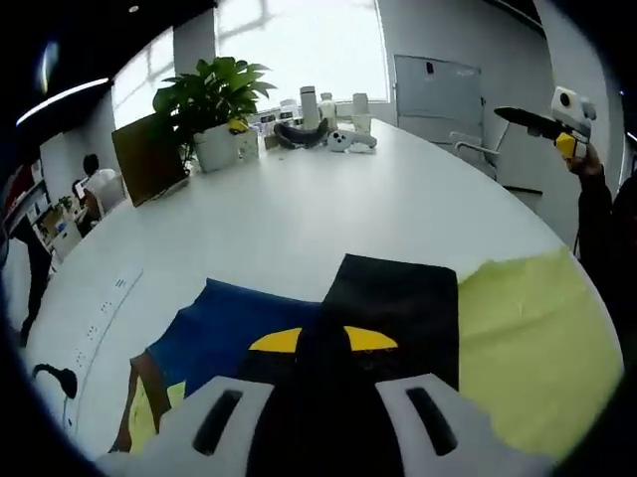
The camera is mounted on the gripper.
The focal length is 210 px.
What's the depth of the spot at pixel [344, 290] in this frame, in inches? 5.4 inches.
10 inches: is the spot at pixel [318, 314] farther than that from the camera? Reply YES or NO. NO.
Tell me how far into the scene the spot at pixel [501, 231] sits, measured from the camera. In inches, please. 7.2 inches.
